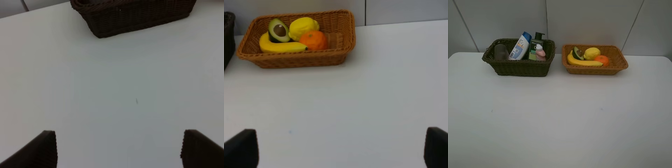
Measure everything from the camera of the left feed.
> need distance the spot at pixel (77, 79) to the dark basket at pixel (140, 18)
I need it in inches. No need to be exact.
Looks like 8 inches.
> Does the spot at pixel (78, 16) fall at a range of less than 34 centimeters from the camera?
no
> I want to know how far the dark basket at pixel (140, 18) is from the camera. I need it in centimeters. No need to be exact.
That's 48 centimeters.
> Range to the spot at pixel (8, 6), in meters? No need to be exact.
Estimated at 0.62 meters.
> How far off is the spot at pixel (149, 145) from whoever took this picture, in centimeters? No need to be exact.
About 35 centimeters.
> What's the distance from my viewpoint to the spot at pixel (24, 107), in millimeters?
Roughly 416 millimeters.
